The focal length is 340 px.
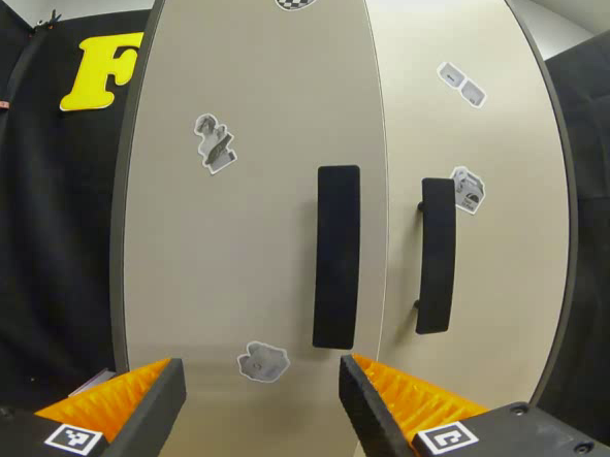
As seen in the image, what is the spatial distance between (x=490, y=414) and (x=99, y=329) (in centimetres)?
95.8

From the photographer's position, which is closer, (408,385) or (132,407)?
(132,407)

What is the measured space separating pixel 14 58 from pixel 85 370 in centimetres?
120.6

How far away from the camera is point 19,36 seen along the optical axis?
2.035 feet

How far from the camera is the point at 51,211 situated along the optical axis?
28.63 inches

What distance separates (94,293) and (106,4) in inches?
45.19

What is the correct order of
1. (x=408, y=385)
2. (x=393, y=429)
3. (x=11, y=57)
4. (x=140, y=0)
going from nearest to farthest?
(x=393, y=429), (x=408, y=385), (x=11, y=57), (x=140, y=0)

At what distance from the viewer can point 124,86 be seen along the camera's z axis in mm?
788

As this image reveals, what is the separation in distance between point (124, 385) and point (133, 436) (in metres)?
0.040

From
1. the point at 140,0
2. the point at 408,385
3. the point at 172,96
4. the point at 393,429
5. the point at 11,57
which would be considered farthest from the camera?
the point at 140,0

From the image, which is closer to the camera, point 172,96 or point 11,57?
point 172,96

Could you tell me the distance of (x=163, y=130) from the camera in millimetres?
295

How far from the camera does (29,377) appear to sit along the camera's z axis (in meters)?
0.660

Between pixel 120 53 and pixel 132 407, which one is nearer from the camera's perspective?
pixel 132 407

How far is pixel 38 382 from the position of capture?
2.208 ft

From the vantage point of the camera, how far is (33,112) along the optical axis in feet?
2.297

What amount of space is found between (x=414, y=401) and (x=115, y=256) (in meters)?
0.312

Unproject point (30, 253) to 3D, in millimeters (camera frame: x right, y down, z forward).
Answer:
(-773, 98, 701)

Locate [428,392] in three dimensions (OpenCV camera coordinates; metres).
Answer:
(0.052, 0.075, 0.112)

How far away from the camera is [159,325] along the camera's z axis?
285 mm

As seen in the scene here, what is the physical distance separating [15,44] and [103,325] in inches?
44.31

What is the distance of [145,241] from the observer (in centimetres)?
29.4

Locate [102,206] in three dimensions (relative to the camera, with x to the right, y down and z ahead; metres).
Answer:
(-0.547, -0.061, 0.775)
